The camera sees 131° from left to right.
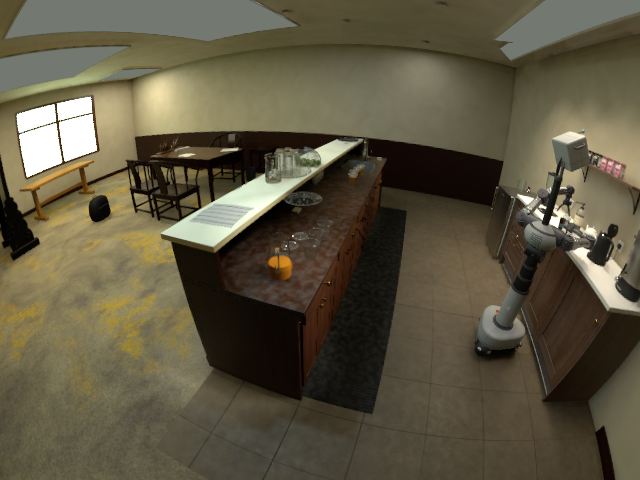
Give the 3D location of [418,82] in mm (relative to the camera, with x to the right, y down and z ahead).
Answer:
(1789, -2860, 4311)

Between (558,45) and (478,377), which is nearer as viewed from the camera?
(478,377)

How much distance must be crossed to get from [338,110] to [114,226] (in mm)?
4512

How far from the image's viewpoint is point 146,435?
45.88 inches

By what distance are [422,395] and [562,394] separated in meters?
1.119

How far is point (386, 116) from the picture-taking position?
480.2 centimetres

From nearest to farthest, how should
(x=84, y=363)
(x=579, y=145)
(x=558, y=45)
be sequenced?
(x=579, y=145) < (x=84, y=363) < (x=558, y=45)

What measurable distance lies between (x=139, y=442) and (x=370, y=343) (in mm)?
1752

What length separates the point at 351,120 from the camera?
504.6 centimetres

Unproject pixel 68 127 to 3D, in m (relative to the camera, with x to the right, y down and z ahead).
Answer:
(-6.473, -2.895, 4.707)

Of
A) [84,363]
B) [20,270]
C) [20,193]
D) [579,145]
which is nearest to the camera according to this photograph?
[579,145]

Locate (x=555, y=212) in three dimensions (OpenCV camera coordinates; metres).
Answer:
(2.443, -0.285, 2.172)

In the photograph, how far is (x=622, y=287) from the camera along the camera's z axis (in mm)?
974

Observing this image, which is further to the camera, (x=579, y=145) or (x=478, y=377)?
(x=478, y=377)

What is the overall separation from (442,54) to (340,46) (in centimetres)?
190.5

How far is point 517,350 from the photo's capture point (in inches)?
71.00

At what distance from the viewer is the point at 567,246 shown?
1.237 metres

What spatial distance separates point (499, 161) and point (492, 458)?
4.963m

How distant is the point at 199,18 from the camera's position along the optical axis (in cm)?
233.8

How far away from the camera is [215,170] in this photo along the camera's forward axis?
20.874 feet

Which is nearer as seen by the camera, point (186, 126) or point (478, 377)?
point (478, 377)

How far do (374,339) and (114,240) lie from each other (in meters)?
3.598

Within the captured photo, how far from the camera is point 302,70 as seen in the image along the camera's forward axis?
15.891ft
